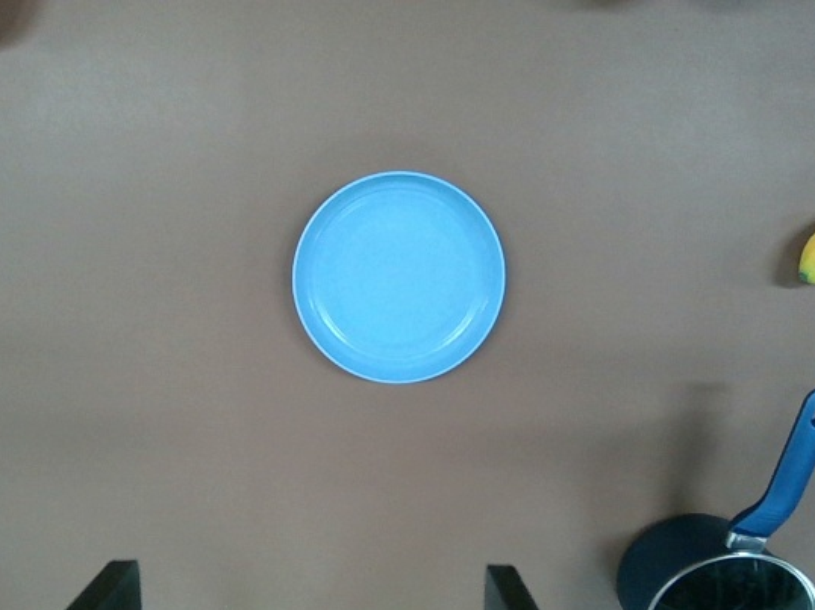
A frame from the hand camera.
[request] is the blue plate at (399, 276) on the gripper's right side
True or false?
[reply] True.
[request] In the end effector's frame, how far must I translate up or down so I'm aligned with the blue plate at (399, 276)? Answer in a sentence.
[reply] The up/down offset of the blue plate at (399, 276) from the tool axis, in the gripper's own frame, is 98 mm up.
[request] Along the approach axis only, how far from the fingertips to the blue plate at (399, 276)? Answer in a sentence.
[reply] Along where the gripper points, the separation between its tips and the blue plate at (399, 276) is 407 mm.
